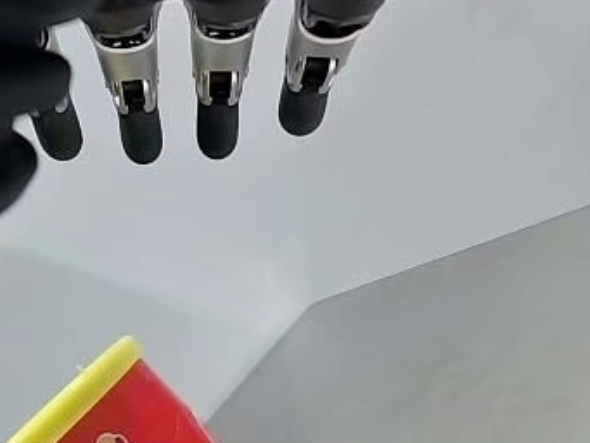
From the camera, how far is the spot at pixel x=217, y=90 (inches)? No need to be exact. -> 6
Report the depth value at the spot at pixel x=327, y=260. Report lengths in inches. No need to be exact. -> 37
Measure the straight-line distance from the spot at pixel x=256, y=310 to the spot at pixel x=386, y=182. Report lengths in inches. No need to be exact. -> 13
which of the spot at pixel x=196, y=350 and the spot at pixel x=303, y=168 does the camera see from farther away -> spot at pixel x=303, y=168
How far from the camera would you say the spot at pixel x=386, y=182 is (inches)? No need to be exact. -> 39
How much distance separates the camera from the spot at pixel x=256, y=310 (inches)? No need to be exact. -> 34
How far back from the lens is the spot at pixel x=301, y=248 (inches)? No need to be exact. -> 36
